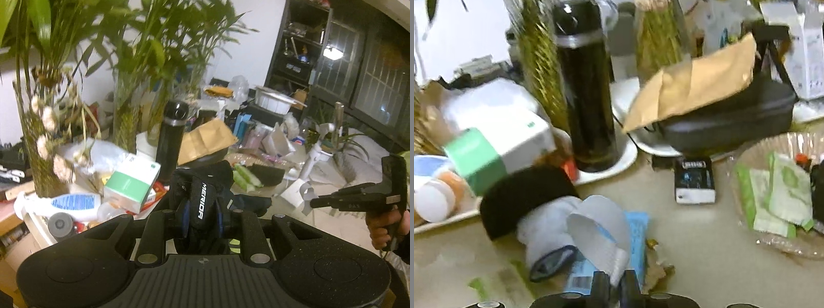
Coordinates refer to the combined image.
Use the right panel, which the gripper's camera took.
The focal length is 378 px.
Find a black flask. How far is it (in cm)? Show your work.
Pixel: (586, 82)
Edge pixels: (564, 88), (610, 80)
Apparent size = √((610 - 564)² + (88 - 80)²) = 47 px
Actual size ≈ 5.7 cm
Depth = focal length · actual size / apparent size = 378 · 5.7 / 47 = 45.8 cm
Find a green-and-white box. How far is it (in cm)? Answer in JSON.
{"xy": [488, 152], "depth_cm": 43.9}
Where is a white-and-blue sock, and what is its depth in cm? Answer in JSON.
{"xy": [544, 242], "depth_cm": 36.7}
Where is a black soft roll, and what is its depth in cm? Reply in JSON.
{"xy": [528, 197], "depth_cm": 41.2}
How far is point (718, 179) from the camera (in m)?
0.46
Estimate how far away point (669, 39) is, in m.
0.61
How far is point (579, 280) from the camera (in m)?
0.35
